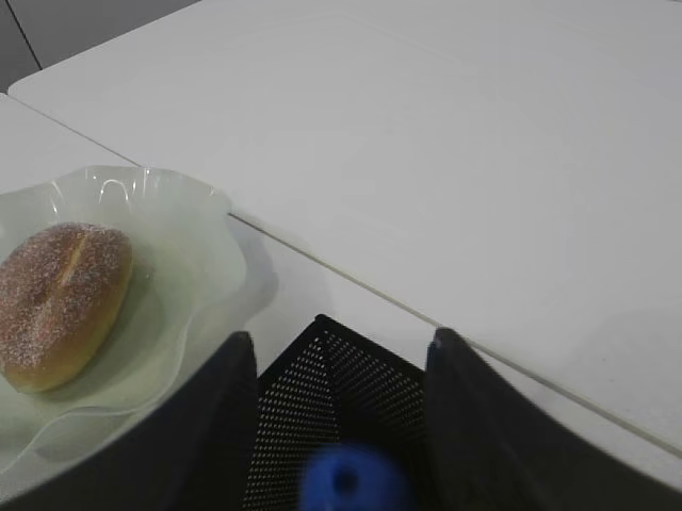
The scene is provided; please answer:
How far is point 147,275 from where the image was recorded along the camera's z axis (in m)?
0.363

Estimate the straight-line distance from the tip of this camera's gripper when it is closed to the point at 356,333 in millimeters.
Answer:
58

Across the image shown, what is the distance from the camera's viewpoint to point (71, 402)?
0.296 metres

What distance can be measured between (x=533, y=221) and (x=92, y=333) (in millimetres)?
292

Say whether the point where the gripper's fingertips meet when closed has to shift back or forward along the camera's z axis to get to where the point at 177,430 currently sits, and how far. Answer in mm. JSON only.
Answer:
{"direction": "back", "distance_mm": 43}

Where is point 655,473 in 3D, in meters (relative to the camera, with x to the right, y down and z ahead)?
(0.142, 0.108, 0.239)

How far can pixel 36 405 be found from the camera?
0.296 meters

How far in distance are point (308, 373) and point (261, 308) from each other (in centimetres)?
15.1

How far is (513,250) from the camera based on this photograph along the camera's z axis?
35.1cm

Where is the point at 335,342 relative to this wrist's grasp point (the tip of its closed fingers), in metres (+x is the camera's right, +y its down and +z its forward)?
(-0.002, 0.013, 0.065)

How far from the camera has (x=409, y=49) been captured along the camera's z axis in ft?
1.985

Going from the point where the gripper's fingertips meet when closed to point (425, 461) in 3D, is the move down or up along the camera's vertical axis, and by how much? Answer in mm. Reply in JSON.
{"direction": "down", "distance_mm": 59}

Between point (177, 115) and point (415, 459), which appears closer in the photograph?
point (415, 459)

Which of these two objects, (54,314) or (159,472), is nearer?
(159,472)

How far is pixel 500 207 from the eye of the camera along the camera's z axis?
0.385 m

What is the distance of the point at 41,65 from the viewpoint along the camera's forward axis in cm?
110.5

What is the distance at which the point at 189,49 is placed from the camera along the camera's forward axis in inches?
26.91

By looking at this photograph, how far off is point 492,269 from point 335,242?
0.111 metres

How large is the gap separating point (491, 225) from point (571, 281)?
6.8cm

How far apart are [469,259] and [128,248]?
224mm

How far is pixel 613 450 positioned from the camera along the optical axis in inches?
9.76

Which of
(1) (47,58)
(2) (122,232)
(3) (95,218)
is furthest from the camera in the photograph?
(1) (47,58)

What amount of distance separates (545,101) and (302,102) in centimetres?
23.6

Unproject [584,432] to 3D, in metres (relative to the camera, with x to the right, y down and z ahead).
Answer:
(0.117, 0.096, 0.256)

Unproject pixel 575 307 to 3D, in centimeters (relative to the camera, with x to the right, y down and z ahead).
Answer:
(13.8, 4.3, 31.2)

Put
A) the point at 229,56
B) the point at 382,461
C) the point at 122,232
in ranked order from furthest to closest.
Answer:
the point at 229,56 → the point at 122,232 → the point at 382,461
